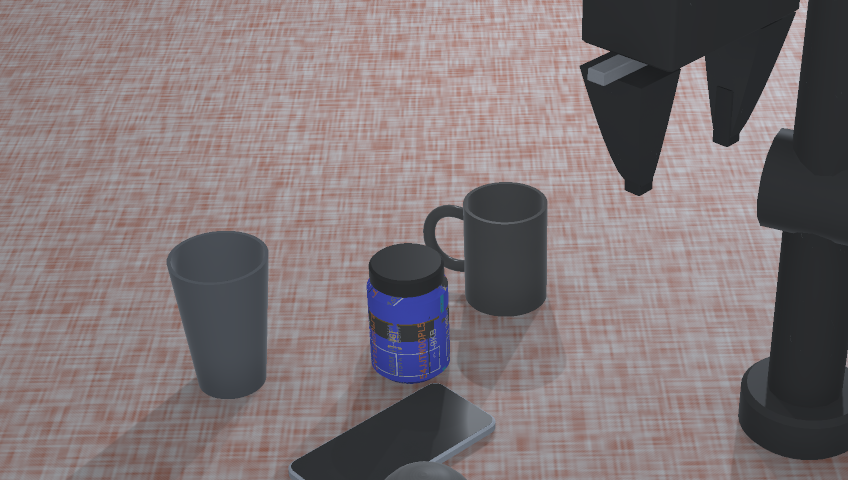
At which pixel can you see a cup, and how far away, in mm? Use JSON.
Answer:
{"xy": [223, 309], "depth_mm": 1121}

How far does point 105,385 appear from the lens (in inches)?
46.98

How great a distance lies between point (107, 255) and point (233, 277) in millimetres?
218

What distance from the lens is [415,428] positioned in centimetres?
112.2

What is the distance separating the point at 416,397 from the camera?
1.154 m

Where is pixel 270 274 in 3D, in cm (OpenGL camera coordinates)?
(-13.0, -2.9, -132.1)

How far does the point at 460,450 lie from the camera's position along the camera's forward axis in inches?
43.61

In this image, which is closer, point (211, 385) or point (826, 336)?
point (826, 336)

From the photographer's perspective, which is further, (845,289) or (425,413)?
(425,413)

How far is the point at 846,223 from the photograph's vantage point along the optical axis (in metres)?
0.990

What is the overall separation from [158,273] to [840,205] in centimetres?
60.0

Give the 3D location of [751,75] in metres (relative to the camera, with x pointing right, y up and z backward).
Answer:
(0.151, 0.076, -0.715)

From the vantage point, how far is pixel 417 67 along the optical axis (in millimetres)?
1662

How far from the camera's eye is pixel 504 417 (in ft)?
3.750

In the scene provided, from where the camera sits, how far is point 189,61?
169.5 centimetres

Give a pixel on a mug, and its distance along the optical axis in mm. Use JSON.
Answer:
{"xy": [499, 248], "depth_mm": 1221}

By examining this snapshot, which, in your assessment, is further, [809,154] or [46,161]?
[46,161]

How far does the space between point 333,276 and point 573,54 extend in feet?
1.609

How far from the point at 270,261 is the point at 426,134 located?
26.4 centimetres
